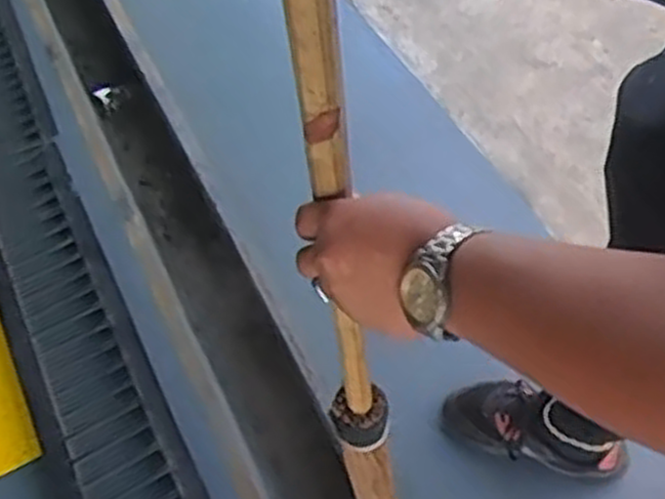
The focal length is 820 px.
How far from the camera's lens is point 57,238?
155.3 cm

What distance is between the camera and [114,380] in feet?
4.499

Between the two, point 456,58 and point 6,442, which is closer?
point 6,442

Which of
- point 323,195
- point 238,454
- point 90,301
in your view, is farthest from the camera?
point 90,301

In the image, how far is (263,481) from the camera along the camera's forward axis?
128.5 cm

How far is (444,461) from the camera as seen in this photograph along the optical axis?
1236 mm

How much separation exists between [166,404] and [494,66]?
36.73 inches

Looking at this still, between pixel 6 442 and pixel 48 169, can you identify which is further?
pixel 48 169

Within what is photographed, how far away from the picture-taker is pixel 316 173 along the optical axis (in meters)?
0.501

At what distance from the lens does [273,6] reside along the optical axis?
196.7 centimetres

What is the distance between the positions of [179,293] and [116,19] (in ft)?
2.659

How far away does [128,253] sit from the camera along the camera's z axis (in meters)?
1.566

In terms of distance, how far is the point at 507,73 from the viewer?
5.536ft

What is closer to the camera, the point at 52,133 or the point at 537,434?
the point at 537,434

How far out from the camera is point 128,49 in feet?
6.448

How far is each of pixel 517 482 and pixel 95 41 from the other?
54.11 inches

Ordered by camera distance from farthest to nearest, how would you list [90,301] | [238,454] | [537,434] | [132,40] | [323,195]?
[132,40] → [90,301] → [238,454] → [537,434] → [323,195]

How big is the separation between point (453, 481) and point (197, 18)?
4.014 feet

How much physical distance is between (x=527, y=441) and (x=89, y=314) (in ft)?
2.472

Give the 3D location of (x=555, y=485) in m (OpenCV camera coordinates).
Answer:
(0.322, 0.336, 1.164)

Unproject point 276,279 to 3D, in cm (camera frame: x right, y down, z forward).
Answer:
(-9.5, 5.0, 150.0)

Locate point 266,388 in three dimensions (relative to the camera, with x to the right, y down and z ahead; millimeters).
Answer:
(-102, 226, 1397)

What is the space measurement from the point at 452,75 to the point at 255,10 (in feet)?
1.889
